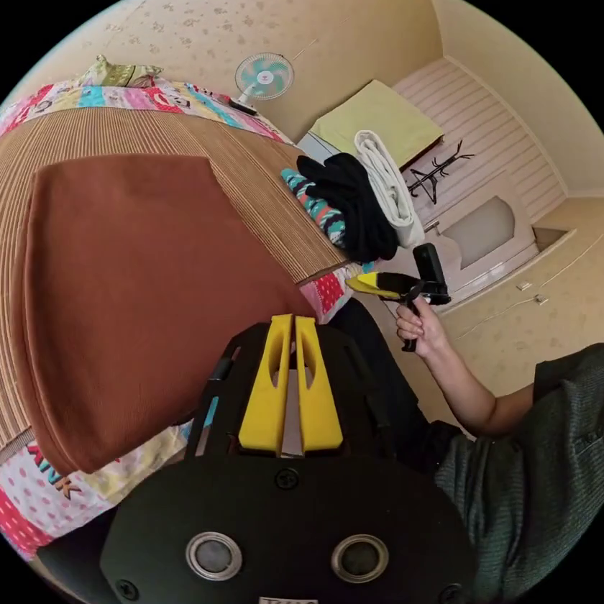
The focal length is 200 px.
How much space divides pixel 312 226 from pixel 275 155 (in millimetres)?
534

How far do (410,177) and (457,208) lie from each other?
2.229 ft

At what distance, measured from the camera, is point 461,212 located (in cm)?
189.1

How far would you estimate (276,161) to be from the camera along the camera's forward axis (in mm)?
812

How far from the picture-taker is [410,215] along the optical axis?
58.1cm

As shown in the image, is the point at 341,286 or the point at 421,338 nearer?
the point at 421,338

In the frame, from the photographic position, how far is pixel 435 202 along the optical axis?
206.9cm

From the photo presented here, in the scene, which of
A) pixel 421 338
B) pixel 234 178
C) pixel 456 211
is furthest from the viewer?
pixel 456 211

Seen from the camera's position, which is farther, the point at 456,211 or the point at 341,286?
the point at 456,211

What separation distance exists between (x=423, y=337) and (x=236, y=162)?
73.6cm

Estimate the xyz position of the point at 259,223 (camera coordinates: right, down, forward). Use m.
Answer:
(-0.100, -0.188, 0.466)

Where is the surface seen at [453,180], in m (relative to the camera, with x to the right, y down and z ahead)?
(1.866, -1.544, 1.870)

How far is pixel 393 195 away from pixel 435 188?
224.2cm

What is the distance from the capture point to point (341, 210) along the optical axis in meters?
0.640

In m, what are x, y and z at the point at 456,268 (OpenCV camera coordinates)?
(1.942, -0.460, 2.125)

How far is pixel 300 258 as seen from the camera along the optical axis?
499 millimetres

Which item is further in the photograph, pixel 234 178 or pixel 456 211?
pixel 456 211

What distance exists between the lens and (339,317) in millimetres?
587

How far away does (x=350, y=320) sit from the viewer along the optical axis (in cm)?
57.5

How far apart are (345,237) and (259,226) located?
31.0 centimetres

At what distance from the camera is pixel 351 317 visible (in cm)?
58.0

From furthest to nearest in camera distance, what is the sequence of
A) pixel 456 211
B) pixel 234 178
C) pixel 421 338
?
1. pixel 456 211
2. pixel 234 178
3. pixel 421 338

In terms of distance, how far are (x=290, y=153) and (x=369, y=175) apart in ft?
2.275
